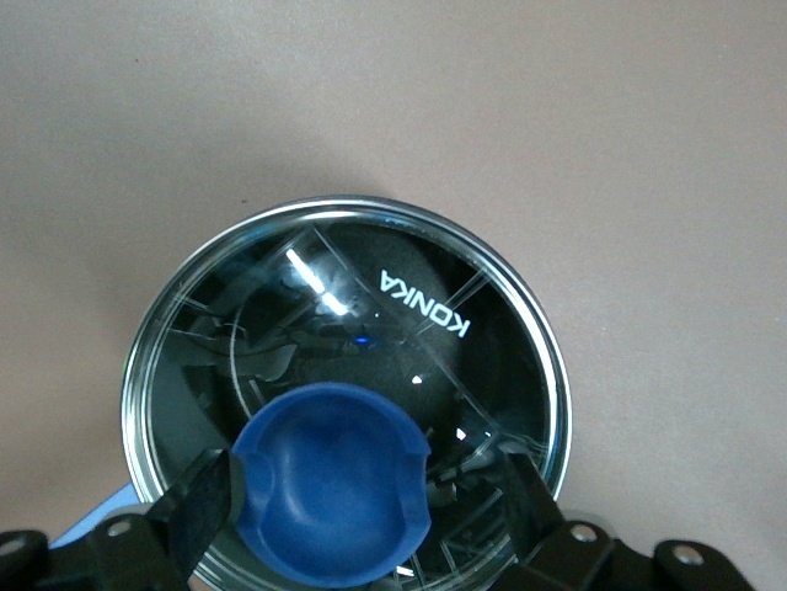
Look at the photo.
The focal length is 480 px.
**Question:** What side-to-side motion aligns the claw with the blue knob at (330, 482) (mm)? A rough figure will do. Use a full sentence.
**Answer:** In the left-right direction, the blue knob at (330, 482) is displaced from the claw by 11 millimeters left.

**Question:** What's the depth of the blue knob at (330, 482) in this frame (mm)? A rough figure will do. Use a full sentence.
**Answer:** Seen from the camera, the blue knob at (330, 482) lies at a depth of 150 millimeters.

